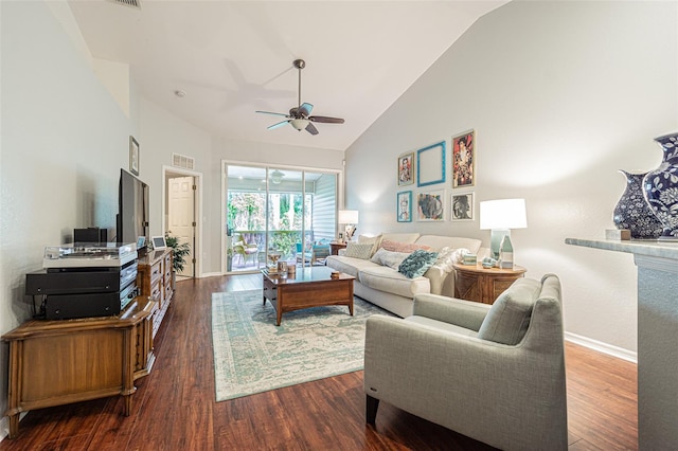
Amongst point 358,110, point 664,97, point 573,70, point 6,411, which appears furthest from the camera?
point 358,110

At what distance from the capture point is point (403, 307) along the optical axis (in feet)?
10.4

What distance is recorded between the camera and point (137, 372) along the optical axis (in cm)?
184

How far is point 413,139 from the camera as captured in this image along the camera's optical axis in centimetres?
472

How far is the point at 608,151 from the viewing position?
243 centimetres

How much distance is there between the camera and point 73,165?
7.46 feet

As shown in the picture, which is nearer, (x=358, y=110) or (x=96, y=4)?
(x=96, y=4)

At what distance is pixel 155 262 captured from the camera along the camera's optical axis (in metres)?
2.73

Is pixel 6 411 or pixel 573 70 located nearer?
pixel 6 411

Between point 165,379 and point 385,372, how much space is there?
1.54 metres

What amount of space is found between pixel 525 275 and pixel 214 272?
5276 millimetres

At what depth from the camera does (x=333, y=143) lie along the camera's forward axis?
664 cm

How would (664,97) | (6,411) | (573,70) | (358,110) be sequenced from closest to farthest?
(6,411) → (664,97) → (573,70) → (358,110)

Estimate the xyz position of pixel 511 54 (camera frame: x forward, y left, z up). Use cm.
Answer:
(321, -191, 190)

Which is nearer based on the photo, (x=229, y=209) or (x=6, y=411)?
(x=6, y=411)

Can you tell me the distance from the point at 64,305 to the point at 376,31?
3.92 m

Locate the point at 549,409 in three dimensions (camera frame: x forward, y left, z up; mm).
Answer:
(1134, -826, -722)

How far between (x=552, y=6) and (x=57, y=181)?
4.47 metres

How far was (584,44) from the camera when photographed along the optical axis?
257cm

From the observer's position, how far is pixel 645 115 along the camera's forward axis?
7.29 feet

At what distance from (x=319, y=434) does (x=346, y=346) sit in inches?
41.3

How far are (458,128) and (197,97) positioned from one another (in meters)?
3.93

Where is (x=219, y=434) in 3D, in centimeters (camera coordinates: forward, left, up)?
(147, 61, -107)
